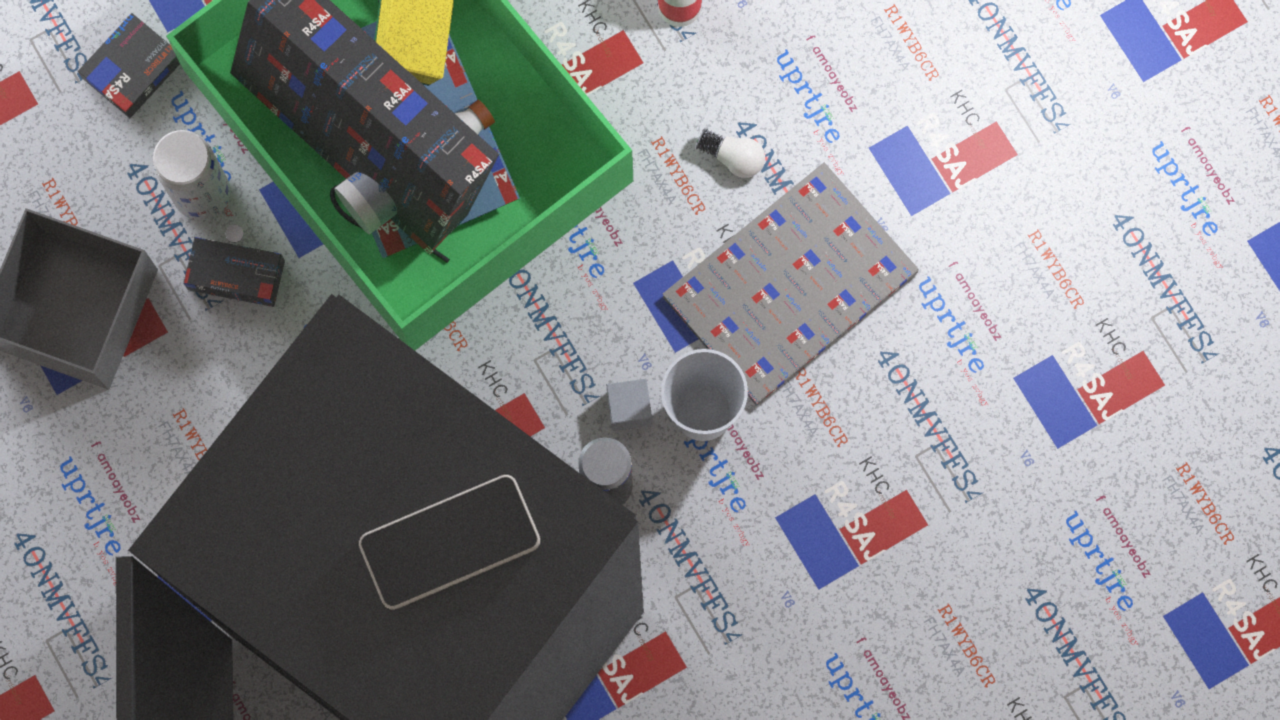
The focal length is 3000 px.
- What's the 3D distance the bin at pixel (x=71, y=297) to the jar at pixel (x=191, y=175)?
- I'd say 0.7 ft.
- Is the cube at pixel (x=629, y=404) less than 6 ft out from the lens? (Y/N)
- N
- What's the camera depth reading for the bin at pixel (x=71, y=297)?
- It's about 10.4 ft away.
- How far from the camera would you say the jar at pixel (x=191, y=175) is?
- Somewhere near 10.0 ft.
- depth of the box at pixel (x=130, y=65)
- Approximately 10.5 ft.
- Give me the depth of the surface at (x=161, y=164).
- I'd say 10.1 ft.
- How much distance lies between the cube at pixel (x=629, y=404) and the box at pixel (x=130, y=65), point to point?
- I'd say 2.1 ft.
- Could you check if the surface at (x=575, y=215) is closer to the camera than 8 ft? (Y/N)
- N
